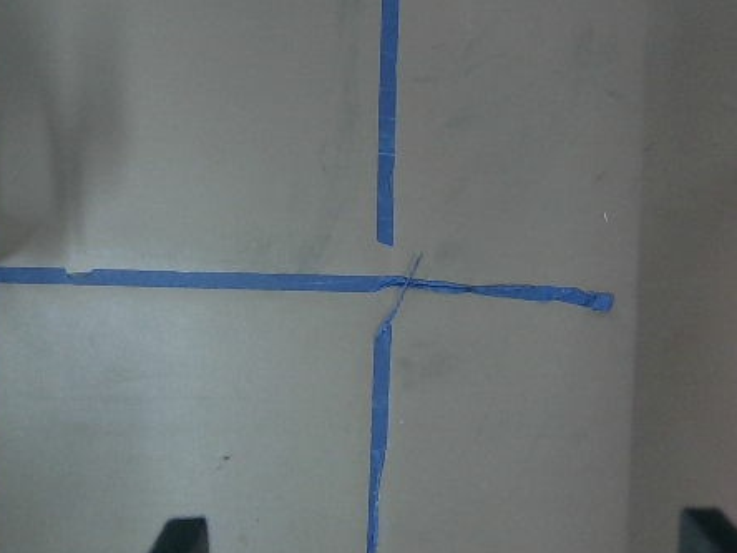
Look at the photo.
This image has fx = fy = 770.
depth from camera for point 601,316 Approximately 45.4 cm.
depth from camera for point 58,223 Approximately 45.6 cm.
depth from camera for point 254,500 Approximately 47.6 cm.
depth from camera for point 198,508 Approximately 47.8 cm.
